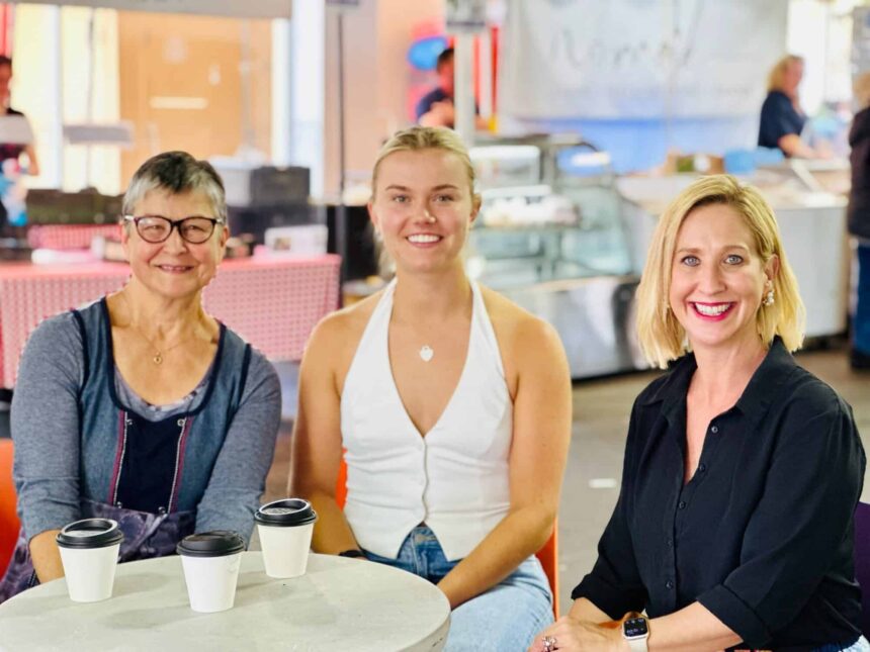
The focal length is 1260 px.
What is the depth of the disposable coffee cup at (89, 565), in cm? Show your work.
Endpoints: (89, 518), (89, 602)
Real span ≈ 13.1 cm
Span in pixels = 602 - 518 = 84 px
Distance from the camera = focal length * real span / span in pixels = 1260 * 13.1 / 84 = 196.5 cm
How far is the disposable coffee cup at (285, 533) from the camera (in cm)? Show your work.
Endpoints: (285, 498), (285, 579)
Real span ≈ 13.3 cm
Span in pixels = 579 - 498 = 81 px
Distance from the camera = focal length * real span / span in pixels = 1260 * 13.3 / 81 = 206.9 cm
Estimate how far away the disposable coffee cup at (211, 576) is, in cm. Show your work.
Endpoints: (210, 531), (210, 612)
Real span ≈ 12.4 cm
Span in pixels = 612 - 531 = 81 px
Distance from the camera = focal length * real span / span in pixels = 1260 * 12.4 / 81 = 192.9 cm
